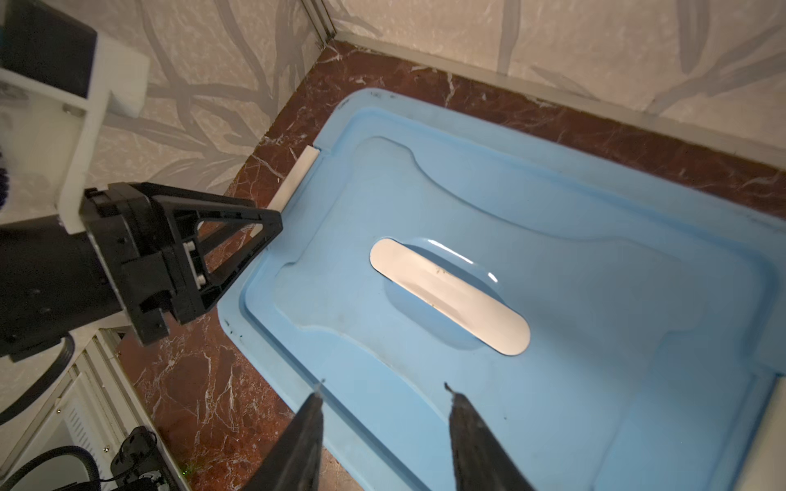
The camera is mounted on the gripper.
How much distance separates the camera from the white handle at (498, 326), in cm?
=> 16.7
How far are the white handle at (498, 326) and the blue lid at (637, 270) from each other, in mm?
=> 82
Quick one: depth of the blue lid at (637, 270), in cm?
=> 15.6
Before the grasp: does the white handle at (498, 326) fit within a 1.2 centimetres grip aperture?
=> no
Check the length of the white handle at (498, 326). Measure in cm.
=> 11.6
